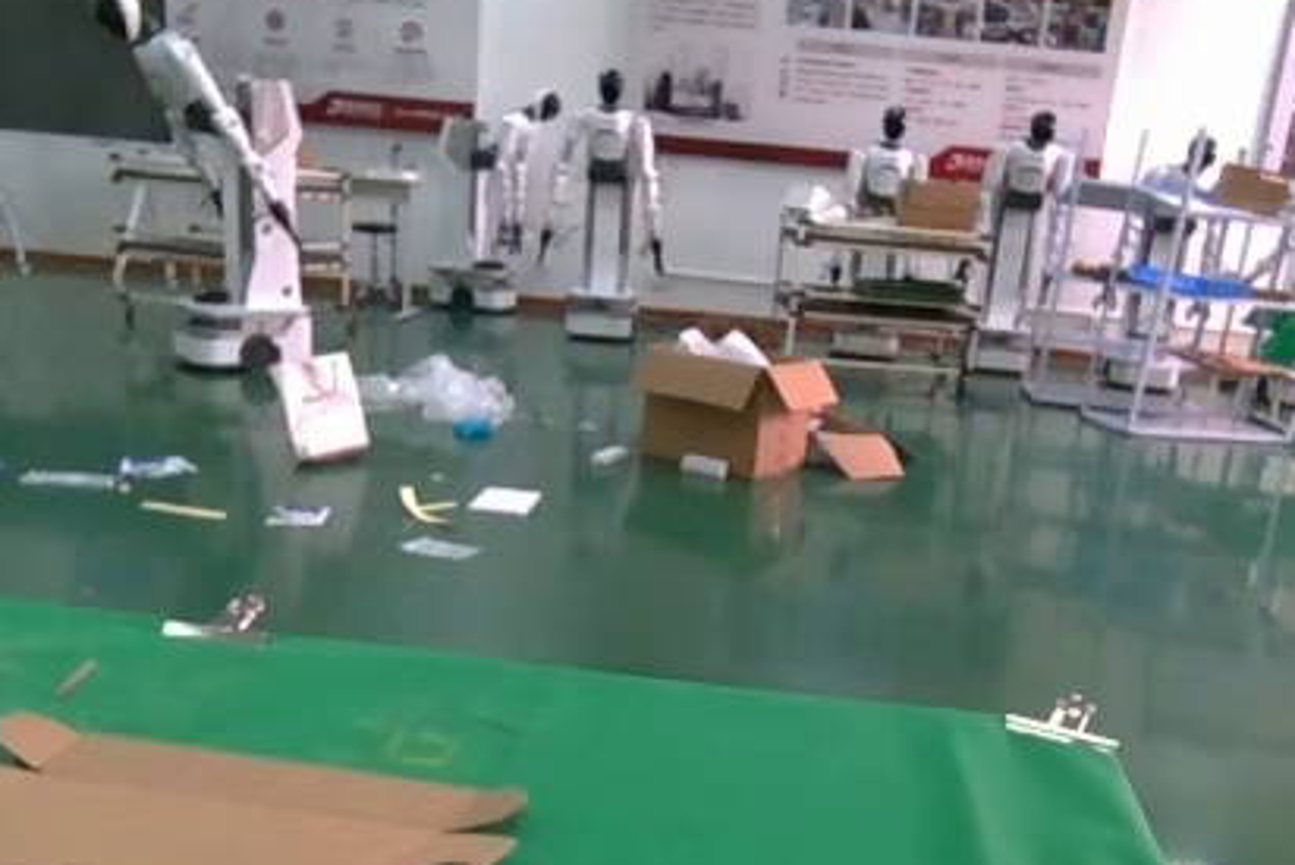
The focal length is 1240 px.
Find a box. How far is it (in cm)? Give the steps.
Position in the image: (715, 410)
Edge pixels: (645, 404), (810, 423)
Apparent span = √((810 − 645)² + (423 − 404)²) = 166 px
Real span ≈ 63.3 cm
Distance from the camera = focal length × real span ÷ apparent span = 1240 × 63.3 ÷ 166 = 472.8 cm
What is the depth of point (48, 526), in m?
3.50
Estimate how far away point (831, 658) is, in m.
3.08
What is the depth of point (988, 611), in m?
3.47
